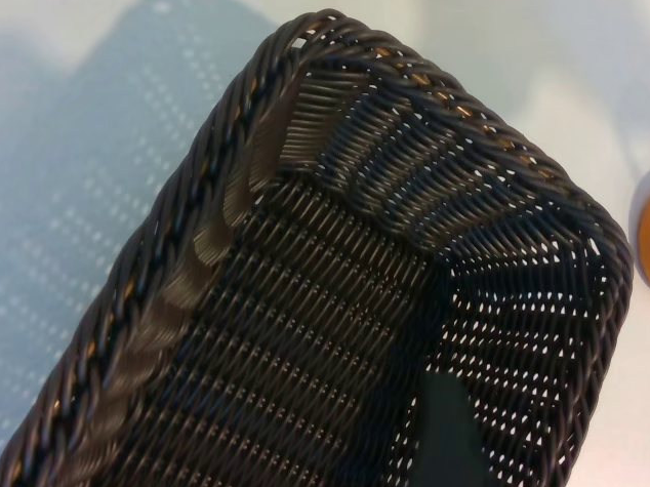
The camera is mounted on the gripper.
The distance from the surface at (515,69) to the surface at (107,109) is 200 mm.
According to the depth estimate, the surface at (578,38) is 297 mm from the camera.
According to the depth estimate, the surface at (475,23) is 268 mm from the camera.
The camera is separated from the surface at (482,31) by 269 mm.
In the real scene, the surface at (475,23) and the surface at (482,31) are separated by 6 mm, point to point.
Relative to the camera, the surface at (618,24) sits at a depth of 312 mm.
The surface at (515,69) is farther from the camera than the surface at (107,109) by 77 mm.
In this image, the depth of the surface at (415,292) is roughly 242 mm.
